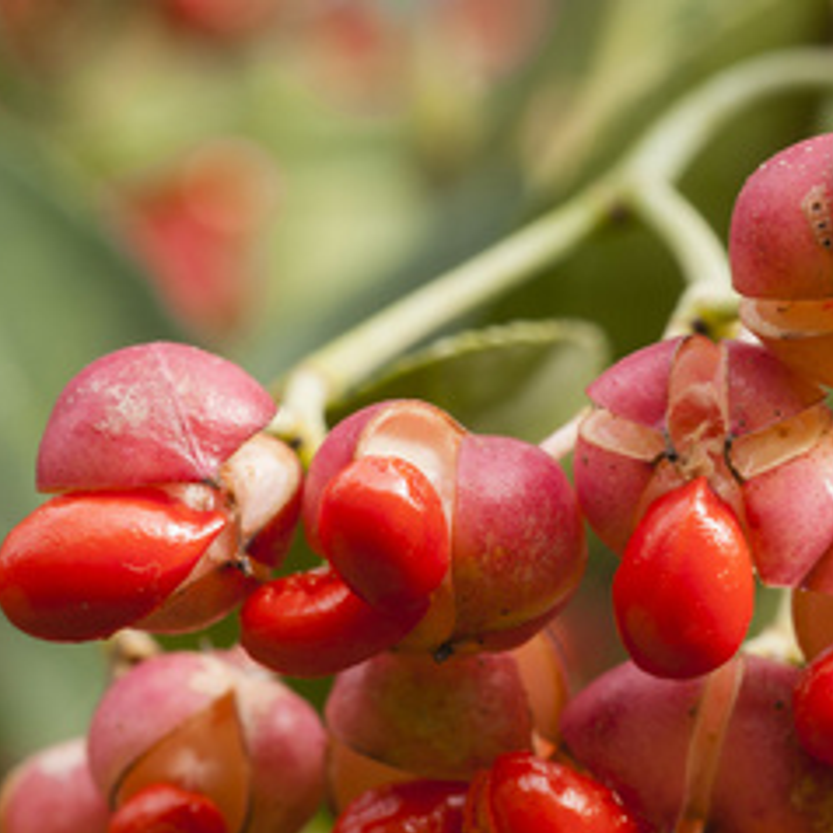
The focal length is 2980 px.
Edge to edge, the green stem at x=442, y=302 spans 2 millimeters.
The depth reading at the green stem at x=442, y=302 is 134 millimeters.
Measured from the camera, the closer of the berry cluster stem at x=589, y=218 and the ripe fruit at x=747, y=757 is the ripe fruit.
